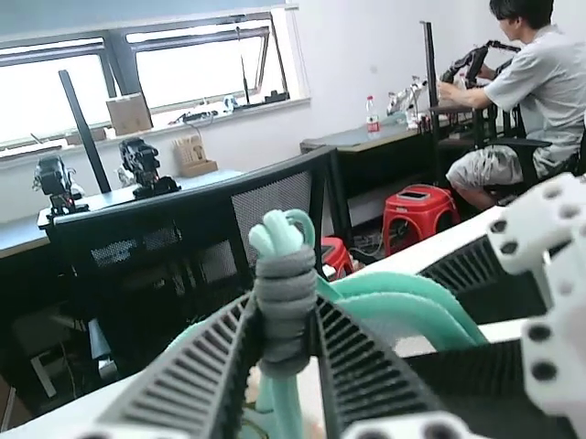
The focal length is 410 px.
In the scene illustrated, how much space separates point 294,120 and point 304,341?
271.4 centimetres

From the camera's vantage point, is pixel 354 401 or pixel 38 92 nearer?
pixel 354 401

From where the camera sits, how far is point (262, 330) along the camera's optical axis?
0.12m

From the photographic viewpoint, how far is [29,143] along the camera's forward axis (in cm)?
209.0

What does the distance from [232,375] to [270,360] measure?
0.03 meters

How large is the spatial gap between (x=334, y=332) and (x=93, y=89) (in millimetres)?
2440

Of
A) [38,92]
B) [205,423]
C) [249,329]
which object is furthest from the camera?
[38,92]

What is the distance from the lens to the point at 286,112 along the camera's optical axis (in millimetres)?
2706

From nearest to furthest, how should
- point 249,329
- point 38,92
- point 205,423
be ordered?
1. point 205,423
2. point 249,329
3. point 38,92

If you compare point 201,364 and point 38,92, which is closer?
point 201,364

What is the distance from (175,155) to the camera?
2345mm

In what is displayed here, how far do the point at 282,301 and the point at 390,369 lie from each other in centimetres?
3.8

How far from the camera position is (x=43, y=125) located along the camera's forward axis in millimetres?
2107

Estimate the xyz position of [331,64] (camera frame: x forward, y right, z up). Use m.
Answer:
(2.821, 0.268, 1.096)

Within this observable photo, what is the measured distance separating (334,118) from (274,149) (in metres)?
0.51

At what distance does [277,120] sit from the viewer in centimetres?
268.5

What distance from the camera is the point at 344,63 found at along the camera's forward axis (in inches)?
112.60

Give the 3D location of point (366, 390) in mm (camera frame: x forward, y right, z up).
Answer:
(88, 16, -35)

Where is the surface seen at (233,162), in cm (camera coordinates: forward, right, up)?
(257.6, -36.5, 39.3)

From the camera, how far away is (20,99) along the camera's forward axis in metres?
2.05

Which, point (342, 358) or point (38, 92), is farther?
point (38, 92)

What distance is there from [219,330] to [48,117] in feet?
7.93

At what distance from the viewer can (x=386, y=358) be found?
96mm
